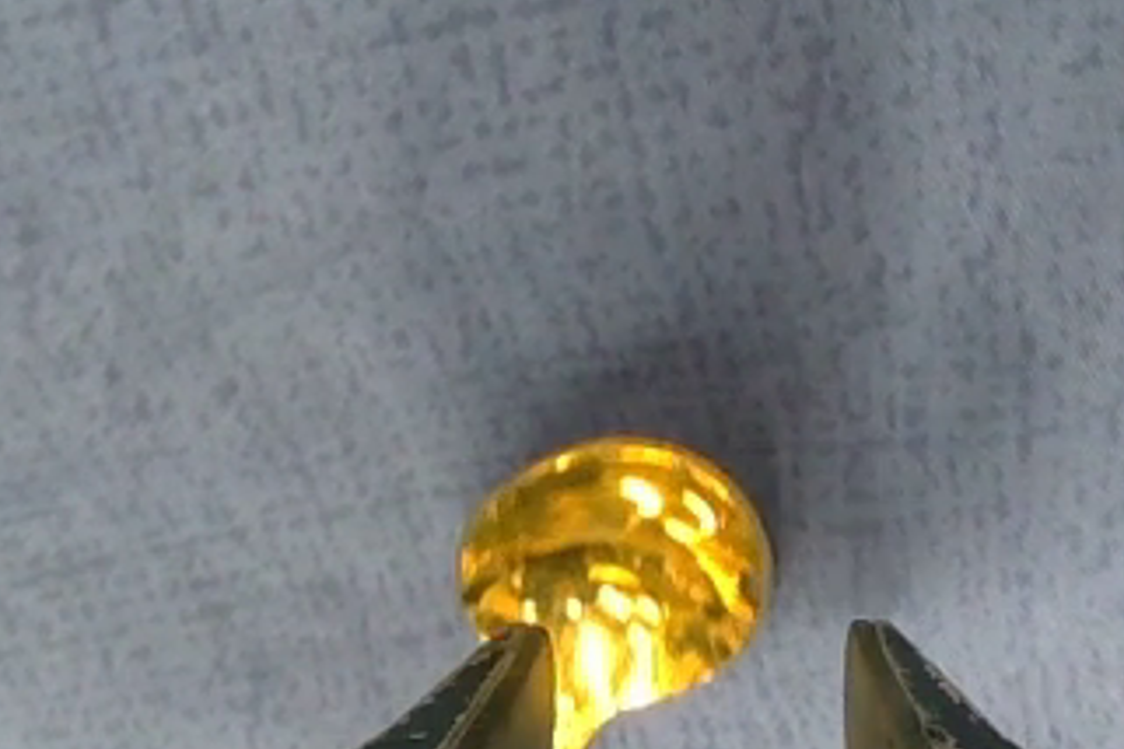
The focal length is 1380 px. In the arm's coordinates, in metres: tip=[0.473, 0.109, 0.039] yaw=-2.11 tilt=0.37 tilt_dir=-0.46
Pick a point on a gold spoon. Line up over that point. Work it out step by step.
Gold spoon: pixel (625, 547)
Spot straight below the gripper: (693, 642)
Gap right in the picture ~ -0.007 m
Gap up in the picture ~ 0.012 m
Picture right, in the arm's axes = (cos(yaw), sin(yaw)) = (cos(-2.11), sin(-2.11)) = (-0.513, -0.858)
Picture up, in the arm's axes = (-sin(yaw), cos(yaw)) = (0.858, -0.513)
Move = gap right * picture right + gap up * picture up = -0.007 * (-0.513, -0.858) + 0.012 * (0.858, -0.513) = (0.014, 0.000) m
New position = tip + move = (0.473, 0.109) + (0.014, 0.000) = (0.487, 0.109) m
Length of the move = sqrt(0.014**2 + 0.000**2) = 0.014 m
Lined up before the move (within 0.02 m)? 0.014 < 0.02, so yes
